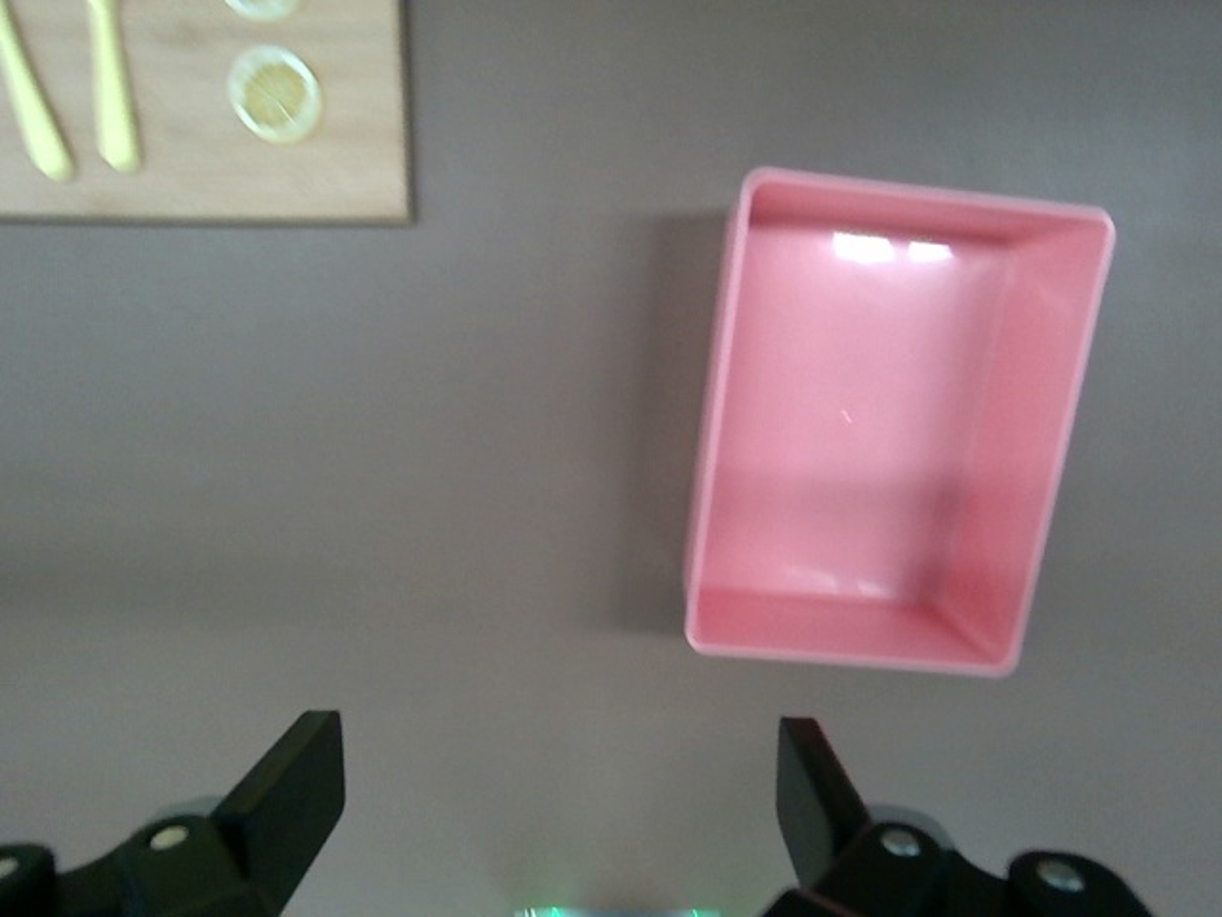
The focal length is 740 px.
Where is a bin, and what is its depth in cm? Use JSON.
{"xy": [888, 411], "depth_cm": 58.5}
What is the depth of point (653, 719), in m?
0.636
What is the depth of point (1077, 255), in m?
0.488
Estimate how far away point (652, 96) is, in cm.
53.2
